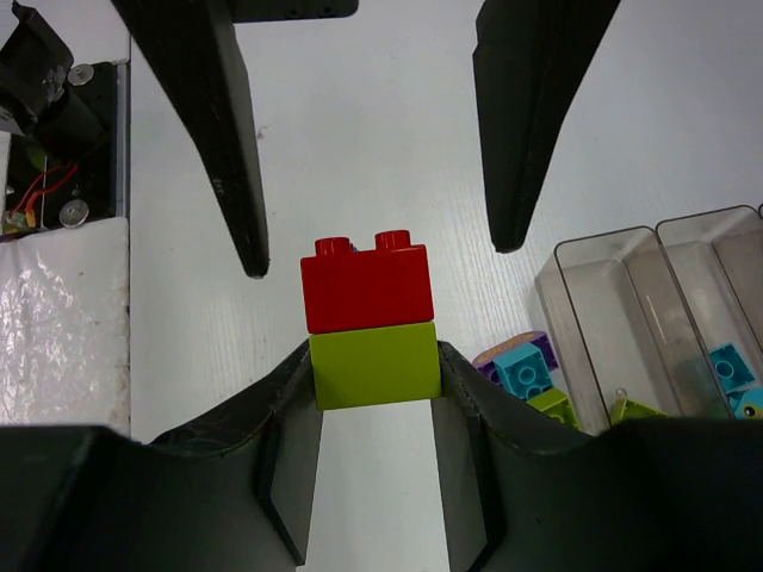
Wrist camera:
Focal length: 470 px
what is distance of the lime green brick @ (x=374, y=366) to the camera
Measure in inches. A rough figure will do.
5
